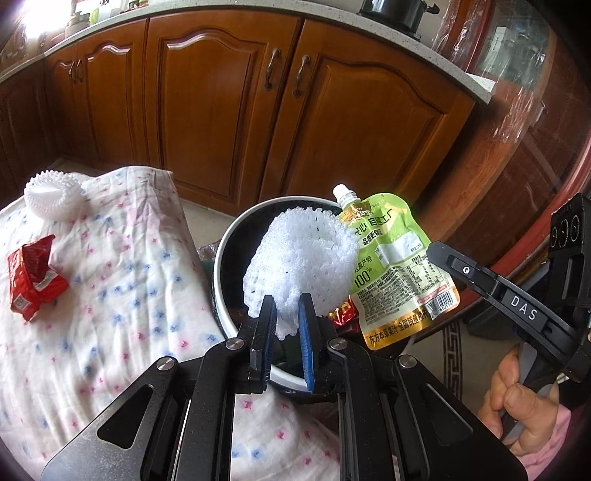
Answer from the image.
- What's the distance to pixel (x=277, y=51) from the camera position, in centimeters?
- 37.5 centimeters, roughly.
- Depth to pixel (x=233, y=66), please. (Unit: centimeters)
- Around 42.3 centimeters.
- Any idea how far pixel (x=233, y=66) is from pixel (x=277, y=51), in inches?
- Looks like 4.6 inches.
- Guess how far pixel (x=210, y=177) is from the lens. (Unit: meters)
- Approximately 0.703 meters.
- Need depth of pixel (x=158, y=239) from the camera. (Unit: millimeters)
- Roughly 199 millimeters.
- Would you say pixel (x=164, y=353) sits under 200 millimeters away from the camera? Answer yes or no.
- yes
